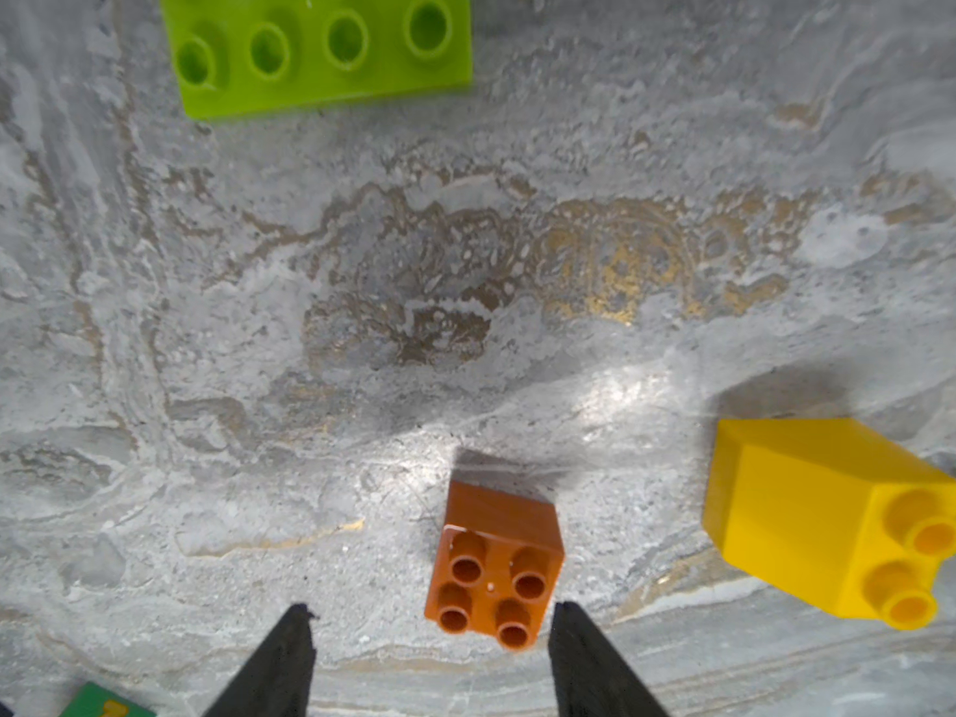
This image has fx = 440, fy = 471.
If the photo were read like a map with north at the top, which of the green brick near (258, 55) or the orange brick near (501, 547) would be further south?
the orange brick
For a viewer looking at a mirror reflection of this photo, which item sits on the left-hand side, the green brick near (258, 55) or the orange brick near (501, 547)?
the orange brick
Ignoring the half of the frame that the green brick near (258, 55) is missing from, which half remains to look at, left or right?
left
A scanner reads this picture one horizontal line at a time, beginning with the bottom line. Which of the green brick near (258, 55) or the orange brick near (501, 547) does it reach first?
the orange brick
